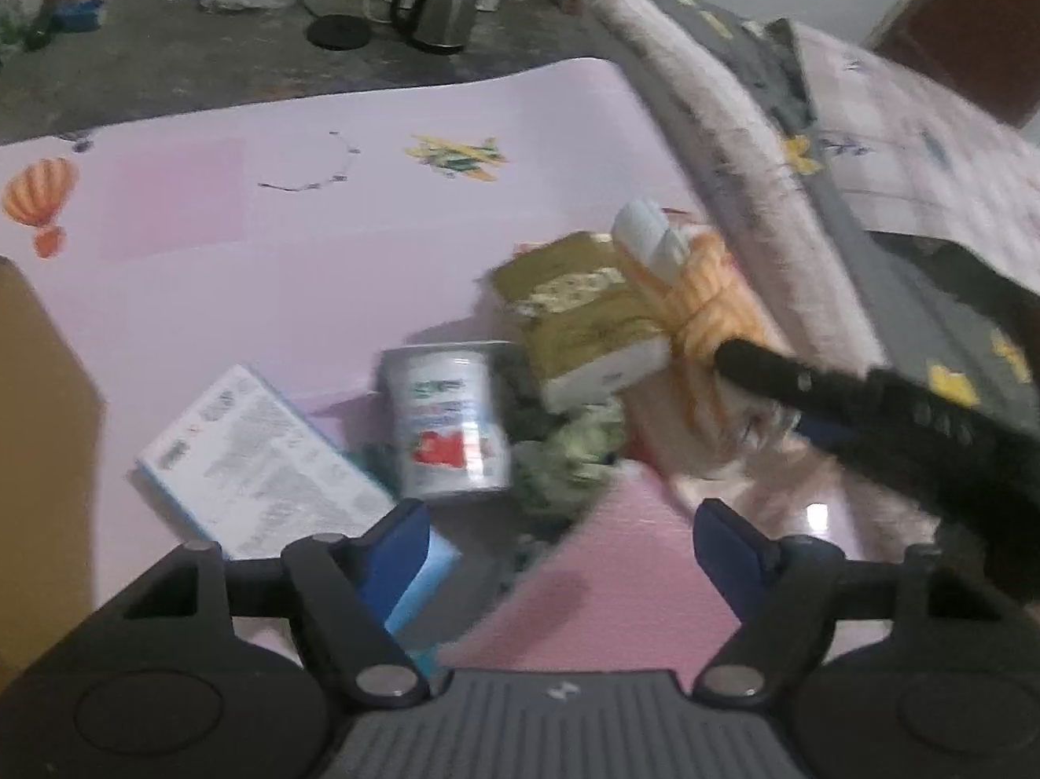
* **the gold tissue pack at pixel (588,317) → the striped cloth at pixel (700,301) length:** 5 cm.
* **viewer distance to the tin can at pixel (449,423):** 23 cm.
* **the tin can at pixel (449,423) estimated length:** 6 cm.
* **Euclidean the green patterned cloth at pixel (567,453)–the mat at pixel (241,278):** 20 cm.
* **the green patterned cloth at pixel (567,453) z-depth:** 22 cm.
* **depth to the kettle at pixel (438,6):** 108 cm.
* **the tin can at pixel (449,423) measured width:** 4 cm.
